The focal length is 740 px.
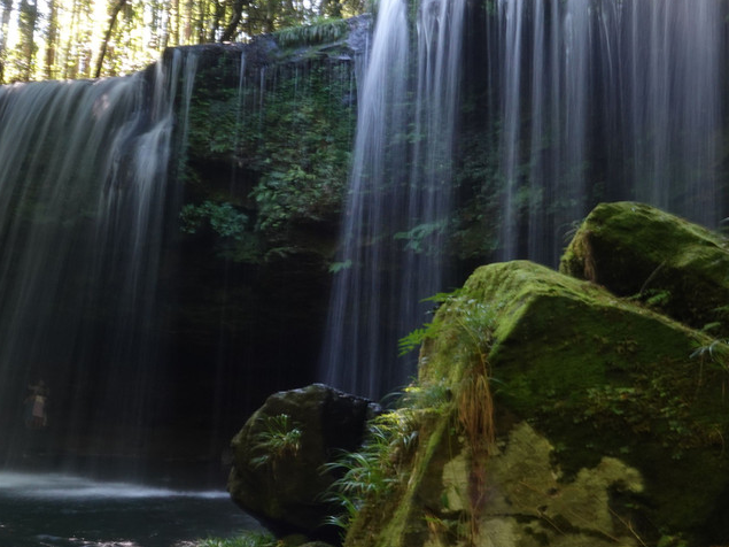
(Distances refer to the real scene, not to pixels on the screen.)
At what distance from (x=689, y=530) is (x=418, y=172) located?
301 inches

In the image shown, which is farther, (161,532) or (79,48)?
(79,48)

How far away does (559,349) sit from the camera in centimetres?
338

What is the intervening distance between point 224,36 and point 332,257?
10487 mm

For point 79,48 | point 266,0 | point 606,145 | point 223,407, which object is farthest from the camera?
point 79,48

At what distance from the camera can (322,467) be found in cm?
604

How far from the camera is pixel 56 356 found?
12.1m

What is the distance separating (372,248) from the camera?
10.4 metres

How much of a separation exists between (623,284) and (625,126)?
4.71m

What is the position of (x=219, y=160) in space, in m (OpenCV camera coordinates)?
(-2.22, -1.74, 11.29)

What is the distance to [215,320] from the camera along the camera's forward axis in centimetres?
1196

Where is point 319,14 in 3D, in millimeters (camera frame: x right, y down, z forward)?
(-1106, -6382, 17914)

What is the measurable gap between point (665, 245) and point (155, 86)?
32.0 ft

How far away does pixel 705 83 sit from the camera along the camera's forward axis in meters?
7.70

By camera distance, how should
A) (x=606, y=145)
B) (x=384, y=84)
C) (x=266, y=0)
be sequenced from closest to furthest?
(x=606, y=145)
(x=384, y=84)
(x=266, y=0)

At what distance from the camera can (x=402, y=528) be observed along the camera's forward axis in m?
3.24

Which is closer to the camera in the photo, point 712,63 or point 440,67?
point 712,63

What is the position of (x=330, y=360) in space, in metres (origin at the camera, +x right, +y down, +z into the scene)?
(-0.51, 1.26, 10.98)

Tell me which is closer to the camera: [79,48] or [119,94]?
[119,94]

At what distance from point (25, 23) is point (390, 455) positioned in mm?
21489

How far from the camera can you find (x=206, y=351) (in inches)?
482

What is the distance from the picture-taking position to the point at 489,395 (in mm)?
3240

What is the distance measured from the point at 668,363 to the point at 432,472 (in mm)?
1138
